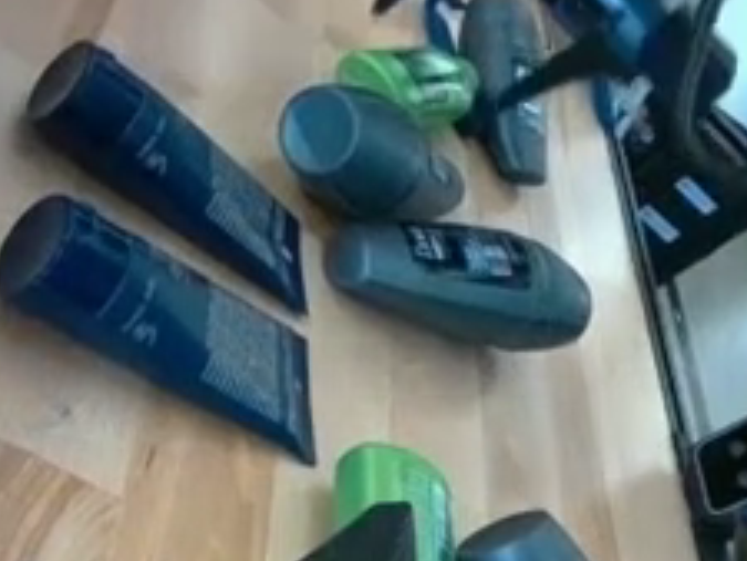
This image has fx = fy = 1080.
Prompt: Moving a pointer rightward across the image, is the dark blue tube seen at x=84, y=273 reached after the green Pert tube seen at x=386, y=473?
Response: No

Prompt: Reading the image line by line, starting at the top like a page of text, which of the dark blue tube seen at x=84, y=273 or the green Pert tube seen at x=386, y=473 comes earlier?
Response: The dark blue tube

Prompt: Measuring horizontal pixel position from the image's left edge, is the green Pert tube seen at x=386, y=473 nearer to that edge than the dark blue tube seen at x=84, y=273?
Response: No

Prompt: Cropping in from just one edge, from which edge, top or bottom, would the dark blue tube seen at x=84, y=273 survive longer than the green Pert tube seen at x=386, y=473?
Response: Bottom

